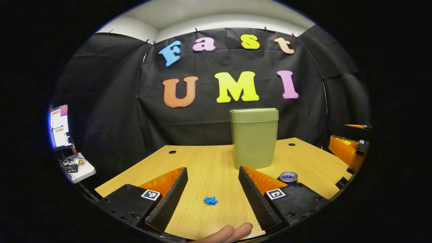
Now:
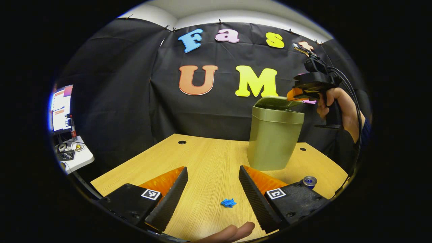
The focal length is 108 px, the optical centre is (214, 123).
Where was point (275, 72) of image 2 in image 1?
[253, 74]
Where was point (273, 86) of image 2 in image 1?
[252, 88]
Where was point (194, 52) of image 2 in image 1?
[175, 65]
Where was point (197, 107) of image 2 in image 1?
[183, 117]
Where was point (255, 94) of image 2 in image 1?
[236, 99]
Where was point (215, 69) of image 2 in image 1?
[195, 79]
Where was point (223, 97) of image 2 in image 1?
[206, 106]
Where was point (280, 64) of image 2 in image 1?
[258, 65]
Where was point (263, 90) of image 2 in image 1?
[243, 94]
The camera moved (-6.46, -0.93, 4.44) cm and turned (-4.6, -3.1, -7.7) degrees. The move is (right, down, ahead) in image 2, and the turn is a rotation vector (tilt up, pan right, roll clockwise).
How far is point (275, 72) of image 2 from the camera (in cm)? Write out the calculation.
Match in image 1: (253, 74)
Lens distortion: too large to triangulate
Depth by eye: about 71.2 cm
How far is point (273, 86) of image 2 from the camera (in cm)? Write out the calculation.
Match in image 1: (252, 88)
Lens distortion: too large to triangulate
Depth by eye: about 74.9 cm
